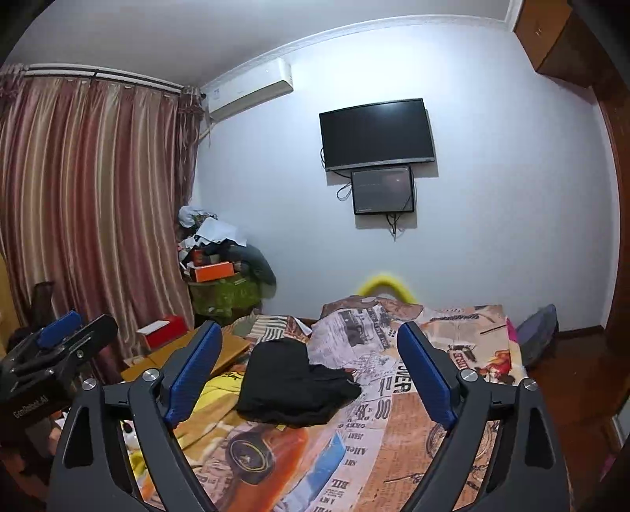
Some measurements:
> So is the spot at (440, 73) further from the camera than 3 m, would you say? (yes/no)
No.
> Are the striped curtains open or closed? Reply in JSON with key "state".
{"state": "closed"}
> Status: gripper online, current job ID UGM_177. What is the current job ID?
The current job ID is UGM_177.
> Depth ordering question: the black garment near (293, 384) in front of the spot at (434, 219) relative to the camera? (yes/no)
Yes.
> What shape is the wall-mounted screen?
Flat and rectangular.
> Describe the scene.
This is a bedroom with a bed under a colourful printed cover and a dark piece of clothing lying on it. A screen and a dark panel hang on the pale wall, with an air conditioner to their left and striped curtains beside it. Gripper fingers with blue pads are visible in the foreground.
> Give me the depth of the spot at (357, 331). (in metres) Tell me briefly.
That's 0.799 m.
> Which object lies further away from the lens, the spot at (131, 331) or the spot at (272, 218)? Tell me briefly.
The spot at (272, 218) is the farther one.
